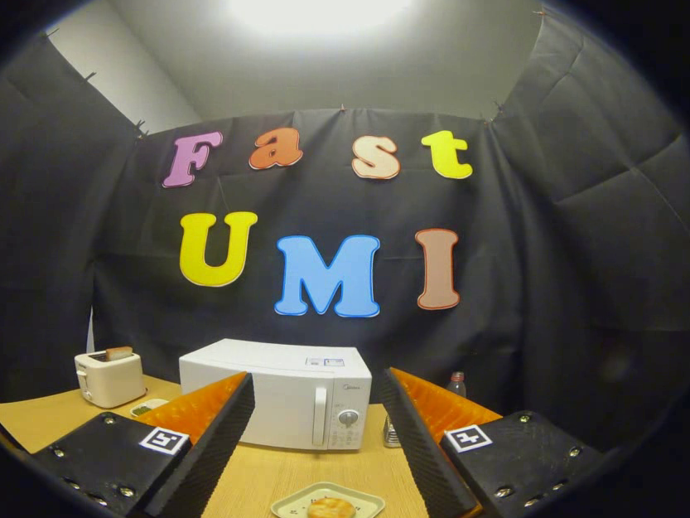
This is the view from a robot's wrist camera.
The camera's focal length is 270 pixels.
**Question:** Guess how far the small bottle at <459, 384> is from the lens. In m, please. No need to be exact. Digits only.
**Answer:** 0.51

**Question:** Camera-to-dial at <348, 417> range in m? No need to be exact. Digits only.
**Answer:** 0.44

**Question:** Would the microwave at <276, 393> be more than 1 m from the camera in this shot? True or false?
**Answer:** False

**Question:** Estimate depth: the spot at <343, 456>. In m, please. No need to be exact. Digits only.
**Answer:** 0.44

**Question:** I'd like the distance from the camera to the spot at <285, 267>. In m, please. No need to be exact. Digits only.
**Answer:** 0.86

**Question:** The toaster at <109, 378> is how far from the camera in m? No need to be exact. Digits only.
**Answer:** 0.44

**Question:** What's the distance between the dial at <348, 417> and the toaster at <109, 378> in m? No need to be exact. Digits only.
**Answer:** 0.63

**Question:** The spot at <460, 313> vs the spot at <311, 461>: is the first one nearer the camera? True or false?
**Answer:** False

